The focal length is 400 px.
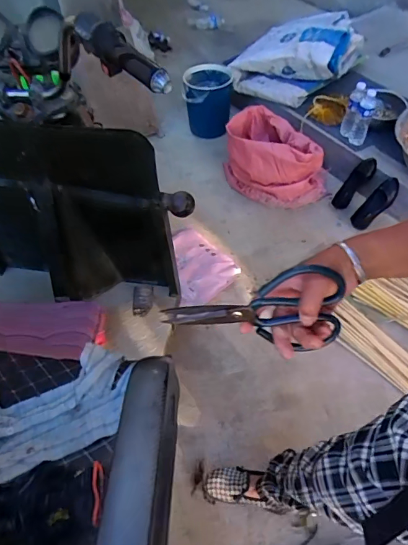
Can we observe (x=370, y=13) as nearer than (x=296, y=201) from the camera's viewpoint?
No

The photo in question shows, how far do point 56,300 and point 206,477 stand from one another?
0.618 metres

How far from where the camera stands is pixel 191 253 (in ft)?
5.187

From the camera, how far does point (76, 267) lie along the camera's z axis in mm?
1122

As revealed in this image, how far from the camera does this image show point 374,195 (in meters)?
1.559

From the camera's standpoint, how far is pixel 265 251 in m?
1.666

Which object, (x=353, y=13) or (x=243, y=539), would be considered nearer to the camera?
(x=243, y=539)

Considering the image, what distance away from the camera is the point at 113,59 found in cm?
62.8

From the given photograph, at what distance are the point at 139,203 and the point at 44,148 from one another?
22.2cm

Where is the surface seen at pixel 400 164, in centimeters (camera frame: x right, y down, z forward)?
(74.4, -40.7, 152.9)

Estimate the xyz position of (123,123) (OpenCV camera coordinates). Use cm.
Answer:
(-40.4, -75.0, 203.3)

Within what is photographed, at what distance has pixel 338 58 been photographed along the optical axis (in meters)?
1.867

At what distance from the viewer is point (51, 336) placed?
934 mm

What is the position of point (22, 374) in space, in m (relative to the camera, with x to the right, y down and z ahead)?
(-0.293, 0.164, 0.652)

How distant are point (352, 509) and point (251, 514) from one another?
497 mm

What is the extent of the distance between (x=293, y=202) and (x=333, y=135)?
14.03 inches

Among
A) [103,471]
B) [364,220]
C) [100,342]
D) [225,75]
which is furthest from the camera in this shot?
[225,75]

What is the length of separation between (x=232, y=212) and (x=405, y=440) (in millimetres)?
1324

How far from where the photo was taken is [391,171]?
153.0 cm

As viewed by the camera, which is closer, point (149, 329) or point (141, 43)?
point (149, 329)

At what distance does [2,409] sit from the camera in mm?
608

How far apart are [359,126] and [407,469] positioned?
5.001 ft

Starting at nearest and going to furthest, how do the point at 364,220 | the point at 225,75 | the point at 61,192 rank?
1. the point at 61,192
2. the point at 364,220
3. the point at 225,75
